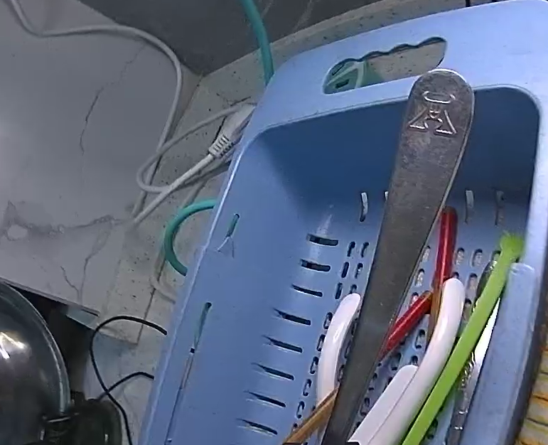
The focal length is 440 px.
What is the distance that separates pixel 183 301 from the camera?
0.761ft

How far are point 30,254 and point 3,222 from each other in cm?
4.1

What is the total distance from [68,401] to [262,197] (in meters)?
0.396

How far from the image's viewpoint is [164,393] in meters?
0.218

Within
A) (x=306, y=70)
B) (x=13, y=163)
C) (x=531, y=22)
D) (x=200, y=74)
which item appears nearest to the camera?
(x=531, y=22)

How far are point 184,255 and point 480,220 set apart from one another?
0.978ft

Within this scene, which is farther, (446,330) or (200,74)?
(200,74)

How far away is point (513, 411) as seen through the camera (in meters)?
0.098

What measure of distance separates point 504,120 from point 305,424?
163 millimetres

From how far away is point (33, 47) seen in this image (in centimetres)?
37.6

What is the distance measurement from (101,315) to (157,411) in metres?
0.230

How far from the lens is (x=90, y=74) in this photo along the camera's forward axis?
41.8 cm

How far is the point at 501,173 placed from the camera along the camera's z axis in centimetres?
19.2

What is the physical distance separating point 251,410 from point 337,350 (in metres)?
0.080

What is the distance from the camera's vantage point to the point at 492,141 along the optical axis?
178 millimetres

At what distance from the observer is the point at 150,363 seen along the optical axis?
1.296 feet

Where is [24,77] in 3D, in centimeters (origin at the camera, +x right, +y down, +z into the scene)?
(-24.5, -16.0, 37.3)

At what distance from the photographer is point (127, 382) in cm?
40.8

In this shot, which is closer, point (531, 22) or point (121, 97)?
point (531, 22)

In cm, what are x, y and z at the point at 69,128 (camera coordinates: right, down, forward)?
(-20.4, -10.5, 40.5)

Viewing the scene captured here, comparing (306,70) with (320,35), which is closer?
(306,70)

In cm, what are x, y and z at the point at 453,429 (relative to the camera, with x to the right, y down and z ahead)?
(8.0, 8.9, 16.8)

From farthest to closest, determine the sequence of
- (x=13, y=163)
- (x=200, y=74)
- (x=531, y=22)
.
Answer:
1. (x=200, y=74)
2. (x=13, y=163)
3. (x=531, y=22)
